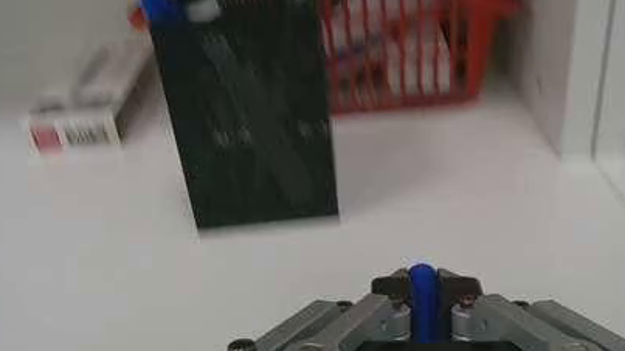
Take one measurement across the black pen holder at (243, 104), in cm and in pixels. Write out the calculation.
True span ≈ 7.1 cm
Edge pixels: (169, 115), (327, 93)
Span in the image = sqrt((327 - 169)^2 + (115 - 93)^2) = 160 px
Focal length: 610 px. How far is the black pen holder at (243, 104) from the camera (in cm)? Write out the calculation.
Depth = focal length * true span / span in the image = 610 * 7.1 / 160 = 27.1 cm
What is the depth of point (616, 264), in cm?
27.2
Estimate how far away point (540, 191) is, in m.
0.325
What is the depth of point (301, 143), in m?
0.286
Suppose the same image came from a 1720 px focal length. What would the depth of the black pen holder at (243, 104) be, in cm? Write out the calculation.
Depth = focal length * true span / span in the image = 1720 * 7.1 / 160 = 76.3 cm
